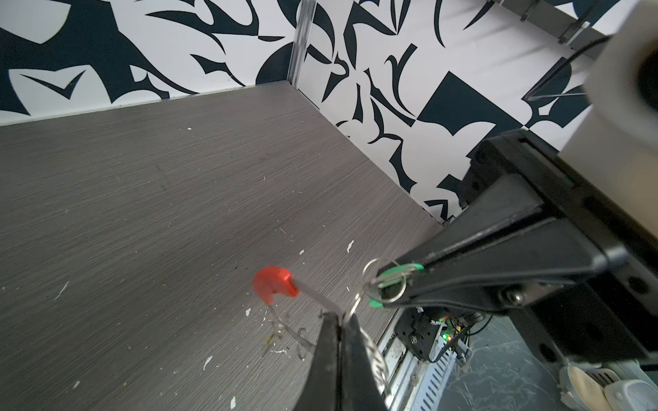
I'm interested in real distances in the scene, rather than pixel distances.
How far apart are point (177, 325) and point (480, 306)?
38.9cm

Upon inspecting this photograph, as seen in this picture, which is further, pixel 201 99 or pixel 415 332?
pixel 201 99

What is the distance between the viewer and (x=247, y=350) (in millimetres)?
341

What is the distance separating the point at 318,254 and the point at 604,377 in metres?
0.662

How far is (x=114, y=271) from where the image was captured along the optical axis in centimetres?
34.1

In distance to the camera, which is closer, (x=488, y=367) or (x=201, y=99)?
(x=488, y=367)

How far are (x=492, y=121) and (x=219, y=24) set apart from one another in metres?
0.718

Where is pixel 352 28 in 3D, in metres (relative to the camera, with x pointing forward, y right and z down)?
(0.676, 0.043, -0.461)

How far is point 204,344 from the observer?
32.8 cm

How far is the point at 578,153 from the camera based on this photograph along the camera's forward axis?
10.2 cm

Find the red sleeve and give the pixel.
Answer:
(272, 284)

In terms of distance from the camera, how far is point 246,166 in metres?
0.542

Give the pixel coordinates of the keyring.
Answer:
[315, 295]

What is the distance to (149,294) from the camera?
0.340 m

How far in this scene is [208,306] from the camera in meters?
0.356

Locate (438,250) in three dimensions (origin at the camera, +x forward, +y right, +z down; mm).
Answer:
(102, 45, 22)

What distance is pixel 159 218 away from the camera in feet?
1.334

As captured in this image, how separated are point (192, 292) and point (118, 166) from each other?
0.923 ft

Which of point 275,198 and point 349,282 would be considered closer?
point 349,282
